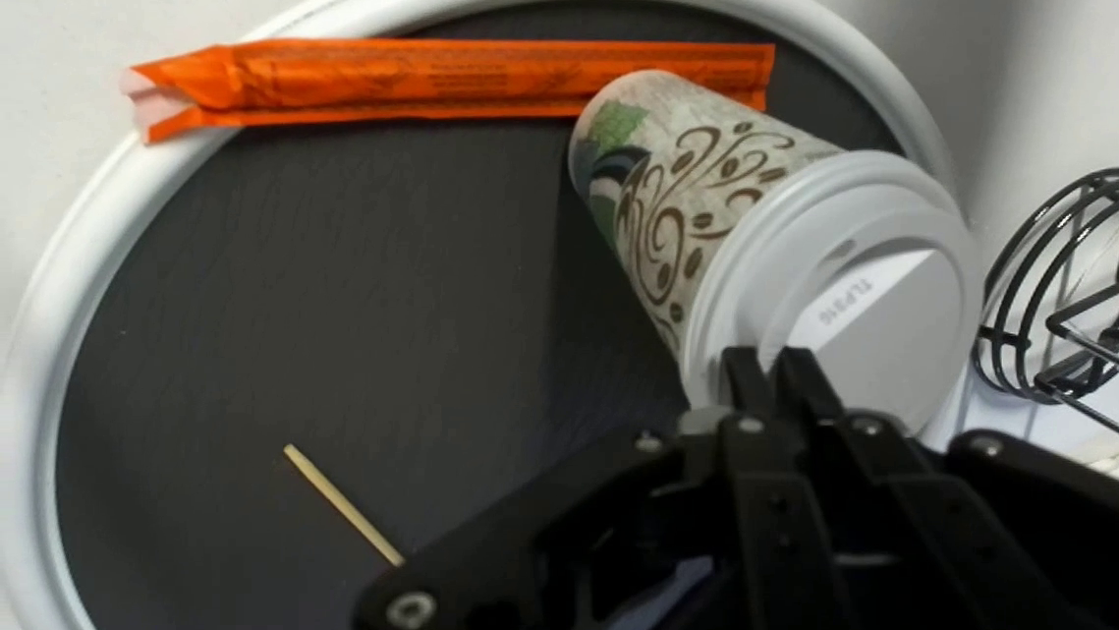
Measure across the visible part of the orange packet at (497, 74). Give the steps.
True span ≈ 21.2 cm
Opposite edges: (129, 96), (773, 59)
Span in the image = √((773 - 129)² + (96 - 59)²) = 645 px
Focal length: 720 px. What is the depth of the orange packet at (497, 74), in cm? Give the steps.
Depth = focal length × true span / span in the image = 720 × 21.2 / 645 = 23.7 cm
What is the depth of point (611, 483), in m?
0.109
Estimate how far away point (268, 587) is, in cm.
30.7
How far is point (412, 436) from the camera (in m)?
0.304
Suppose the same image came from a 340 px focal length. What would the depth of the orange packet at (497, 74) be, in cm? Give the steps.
Depth = focal length × true span / span in the image = 340 × 21.2 / 645 = 11.2 cm
